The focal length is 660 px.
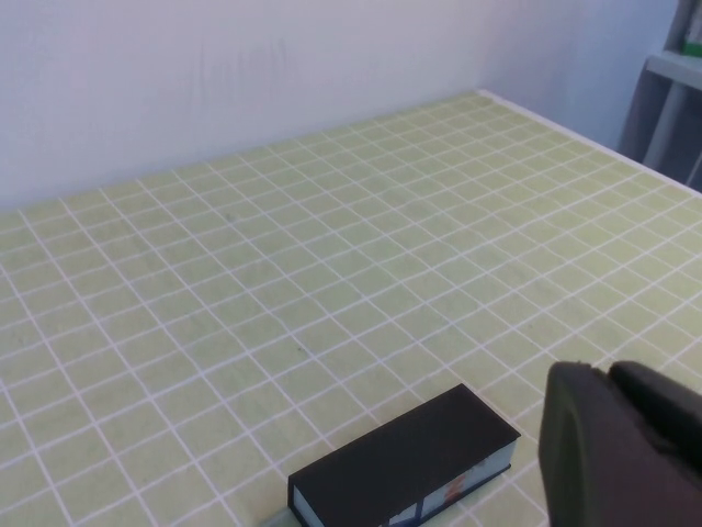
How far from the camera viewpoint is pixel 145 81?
0.80 m

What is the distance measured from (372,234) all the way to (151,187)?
0.29 m

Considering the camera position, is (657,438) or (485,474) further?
(485,474)

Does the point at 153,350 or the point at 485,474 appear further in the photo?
the point at 153,350

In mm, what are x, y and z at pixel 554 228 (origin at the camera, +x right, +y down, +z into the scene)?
(251, -53, 803)

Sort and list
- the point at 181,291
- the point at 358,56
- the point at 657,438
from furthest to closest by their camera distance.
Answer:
1. the point at 358,56
2. the point at 181,291
3. the point at 657,438

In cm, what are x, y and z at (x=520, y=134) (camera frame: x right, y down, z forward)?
(26.3, -20.9, 100.6)

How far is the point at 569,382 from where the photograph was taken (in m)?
0.10

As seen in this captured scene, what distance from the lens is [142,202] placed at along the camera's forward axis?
0.81m

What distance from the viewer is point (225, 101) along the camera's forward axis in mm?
878

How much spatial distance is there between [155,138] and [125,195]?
8.6 centimetres

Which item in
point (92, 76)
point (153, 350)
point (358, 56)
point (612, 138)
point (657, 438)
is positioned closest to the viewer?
point (657, 438)

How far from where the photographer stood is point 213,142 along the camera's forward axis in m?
0.90

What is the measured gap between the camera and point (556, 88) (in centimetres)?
127.9

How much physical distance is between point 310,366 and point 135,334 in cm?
17.1

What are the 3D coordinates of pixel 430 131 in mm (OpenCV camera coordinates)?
(127, -215, 1004)

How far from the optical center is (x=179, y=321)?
646 mm

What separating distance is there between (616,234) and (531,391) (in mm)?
301

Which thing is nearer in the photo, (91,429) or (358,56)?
(91,429)

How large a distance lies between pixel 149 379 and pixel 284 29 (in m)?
0.51

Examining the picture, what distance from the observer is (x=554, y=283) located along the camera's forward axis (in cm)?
71.9

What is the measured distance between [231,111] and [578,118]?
80.6 centimetres

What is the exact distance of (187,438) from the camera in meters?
0.54
